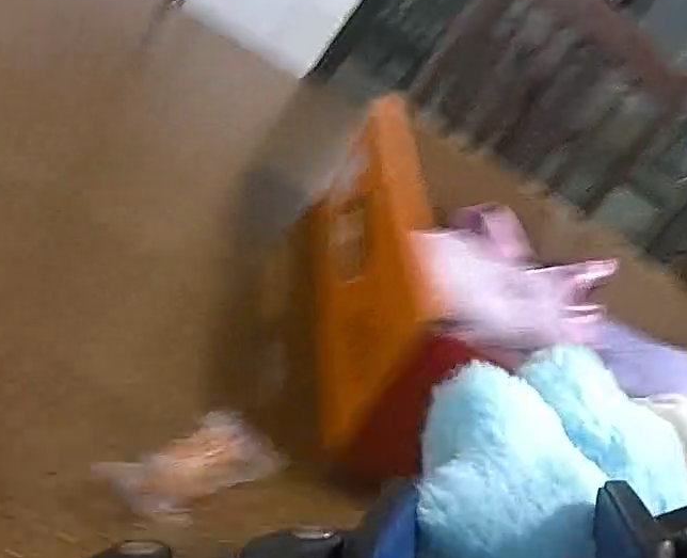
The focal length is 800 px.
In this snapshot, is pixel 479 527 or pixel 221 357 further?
pixel 221 357

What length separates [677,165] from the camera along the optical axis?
7.227 ft

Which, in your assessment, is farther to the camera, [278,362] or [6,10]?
[6,10]

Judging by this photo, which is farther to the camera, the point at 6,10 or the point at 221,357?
the point at 6,10

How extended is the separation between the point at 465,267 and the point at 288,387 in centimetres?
12.8

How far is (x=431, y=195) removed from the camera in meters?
0.46

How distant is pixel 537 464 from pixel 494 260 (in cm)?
26.6

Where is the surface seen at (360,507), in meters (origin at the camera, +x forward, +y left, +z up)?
(0.266, -0.004, -0.078)

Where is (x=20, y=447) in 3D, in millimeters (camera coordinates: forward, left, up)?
(206, 91, -45)

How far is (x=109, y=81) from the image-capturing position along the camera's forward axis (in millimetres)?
416

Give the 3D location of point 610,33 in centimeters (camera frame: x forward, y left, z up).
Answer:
(120.2, -42.1, 40.5)

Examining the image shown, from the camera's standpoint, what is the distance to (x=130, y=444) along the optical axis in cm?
23.1

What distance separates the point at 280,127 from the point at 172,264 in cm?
21.1

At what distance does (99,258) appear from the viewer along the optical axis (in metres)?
0.29

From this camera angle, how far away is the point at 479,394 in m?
0.17

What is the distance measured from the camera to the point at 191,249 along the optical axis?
1.108 ft

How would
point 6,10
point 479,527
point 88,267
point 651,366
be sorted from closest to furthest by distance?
point 479,527 → point 88,267 → point 6,10 → point 651,366

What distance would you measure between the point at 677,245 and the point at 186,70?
207.2 cm

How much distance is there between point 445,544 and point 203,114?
362 millimetres

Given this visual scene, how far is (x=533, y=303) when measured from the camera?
39.5cm

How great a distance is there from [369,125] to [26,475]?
0.27m

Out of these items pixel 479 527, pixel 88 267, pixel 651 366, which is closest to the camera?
pixel 479 527

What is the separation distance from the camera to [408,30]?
202.7 centimetres
